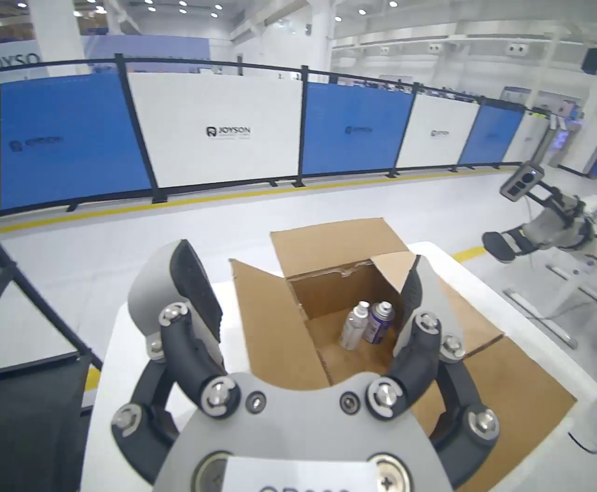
* **nearer the camera, the bottle at (x=351, y=323) or the spot at pixel (x=471, y=182):** The bottle at (x=351, y=323).
* **distance the bottle at (x=351, y=323) to the spot at pixel (x=471, y=182):** 3.93 m.
* **estimated depth of the spot at pixel (x=273, y=77):** 1.97 m.
